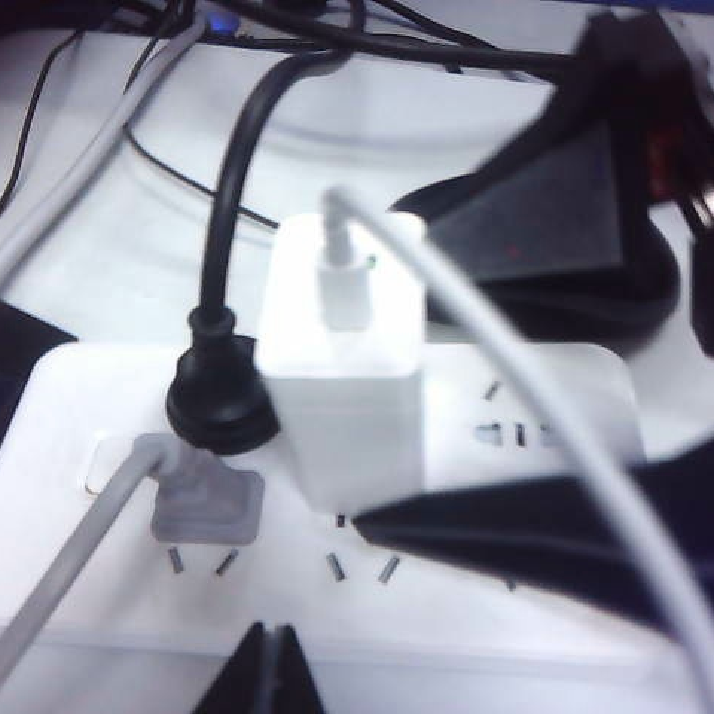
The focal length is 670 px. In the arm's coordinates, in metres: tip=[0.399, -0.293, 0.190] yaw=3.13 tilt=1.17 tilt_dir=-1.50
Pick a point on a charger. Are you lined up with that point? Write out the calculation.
Charger: pixel (341, 374)
Where the gripper would land if it went straight down: below the image
Error right in the image ≈ 0.008 m
Error up in the image ≈ 0.046 m
Image right, in the arm's axes = (cos(yaw), sin(yaw)) = (cos(3.13), sin(3.13)) = (-1.000, 0.012)
Image up, in the arm's axes = (-sin(yaw), cos(yaw)) = (-0.012, -1.000)
Move = error right * image right + error up * image up = 0.008 * (-1.000, 0.012) + 0.046 * (-0.012, -1.000) = (-0.009, -0.046) m
New position = tip + move = (0.399, -0.293) + (-0.009, -0.046) = (0.390, -0.339) m
Distance to move = sqrt((-0.009)^2 + (-0.046)^2) = 0.047 m
Lined up (within 0.02 m)? 0.047 >= 0.02, so no
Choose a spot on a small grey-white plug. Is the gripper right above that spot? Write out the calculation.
Small grey-white plug: pixel (207, 497)
Where the gripper would land if it went straight down: below the image
Error right in the image ≈ -0.031 m
Error up in the image ≈ 0.044 m
Image right, in the arm's axes = (cos(yaw), sin(yaw)) = (cos(3.13), sin(3.13)) = (-1.000, 0.012)
Image up, in the arm's axes = (-sin(yaw), cos(yaw)) = (-0.012, -1.000)
Move = error right * image right + error up * image up = -0.031 * (-1.000, 0.012) + 0.044 * (-0.012, -1.000) = (0.030, -0.044) m
New position = tip + move = (0.399, -0.293) + (0.030, -0.044) = (0.429, -0.337) m
Distance to move = sqrt(0.030^2 + (-0.044)^2) = 0.053 m
Lined up (within 0.02 m)? 0.053 >= 0.02, so no
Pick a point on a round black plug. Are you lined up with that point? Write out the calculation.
Round black plug: pixel (219, 394)
Where the gripper would land if it went straight down: below the image
Error right in the image ≈ -0.033 m
Error up in the image ≈ 0.075 m
Image right, in the arm's axes = (cos(yaw), sin(yaw)) = (cos(3.13), sin(3.13)) = (-1.000, 0.012)
Image up, in the arm's axes = (-sin(yaw), cos(yaw)) = (-0.012, -1.000)
Move = error right * image right + error up * image up = -0.033 * (-1.000, 0.012) + 0.075 * (-0.012, -1.000) = (0.032, -0.075) m
New position = tip + move = (0.399, -0.293) + (0.032, -0.075) = (0.431, -0.368) m
Distance to move = sqrt(0.032^2 + (-0.075)^2) = 0.082 m
Lined up (within 0.02 m)? 0.082 >= 0.02, so no
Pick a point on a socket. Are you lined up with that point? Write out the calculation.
Socket: pixel (45, 430)
Where the gripper would land if it went straight down: below the image
Error right in the image ≈ -0.090 m
Error up in the image ≈ 0.076 m
Image right, in the arm's axes = (cos(yaw), sin(yaw)) = (cos(3.13), sin(3.13)) = (-1.000, 0.012)
Image up, in the arm's axes = (-sin(yaw), cos(yaw)) = (-0.012, -1.000)
Move = error right * image right + error up * image up = -0.090 * (-1.000, 0.012) + 0.076 * (-0.012, -1.000) = (0.089, -0.077) m
New position = tip + move = (0.399, -0.293) + (0.089, -0.077) = (0.488, -0.370) m
Distance to move = sqrt(0.089^2 + (-0.077)^2) = 0.118 m
Lined up (within 0.02 m)? 0.118 >= 0.02, so no
